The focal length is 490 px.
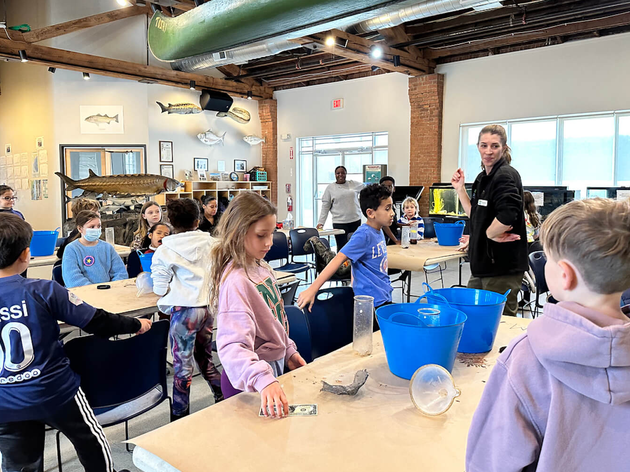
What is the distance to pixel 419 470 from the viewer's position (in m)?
1.14

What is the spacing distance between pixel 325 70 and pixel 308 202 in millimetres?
3077

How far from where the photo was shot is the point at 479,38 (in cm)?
815

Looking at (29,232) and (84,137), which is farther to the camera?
(84,137)

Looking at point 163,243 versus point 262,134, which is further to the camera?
point 262,134

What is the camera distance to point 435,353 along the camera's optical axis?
1.57 m

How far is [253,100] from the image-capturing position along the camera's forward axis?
40.0 feet

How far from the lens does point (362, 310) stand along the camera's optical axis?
6.19 feet

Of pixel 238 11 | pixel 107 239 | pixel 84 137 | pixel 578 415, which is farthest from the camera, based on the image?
pixel 84 137

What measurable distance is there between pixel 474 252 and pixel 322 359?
148 centimetres

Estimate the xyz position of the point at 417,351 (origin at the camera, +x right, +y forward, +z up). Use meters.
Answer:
(0.33, 1.59, -0.37)

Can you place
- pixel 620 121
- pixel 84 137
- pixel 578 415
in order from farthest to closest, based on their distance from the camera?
1. pixel 84 137
2. pixel 620 121
3. pixel 578 415

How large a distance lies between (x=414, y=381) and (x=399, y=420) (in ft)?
0.45

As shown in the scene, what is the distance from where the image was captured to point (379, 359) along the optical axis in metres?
1.86

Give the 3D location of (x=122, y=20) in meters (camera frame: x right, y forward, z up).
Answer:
(-3.72, 9.47, 4.17)

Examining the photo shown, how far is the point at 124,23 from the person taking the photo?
952cm

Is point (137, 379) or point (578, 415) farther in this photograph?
point (137, 379)

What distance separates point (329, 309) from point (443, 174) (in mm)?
7365

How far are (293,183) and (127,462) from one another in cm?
950

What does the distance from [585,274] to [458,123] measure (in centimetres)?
873

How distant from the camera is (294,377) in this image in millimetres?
1703

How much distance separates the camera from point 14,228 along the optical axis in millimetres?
1906

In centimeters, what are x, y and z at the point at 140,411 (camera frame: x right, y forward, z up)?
(-79, 230, -80)
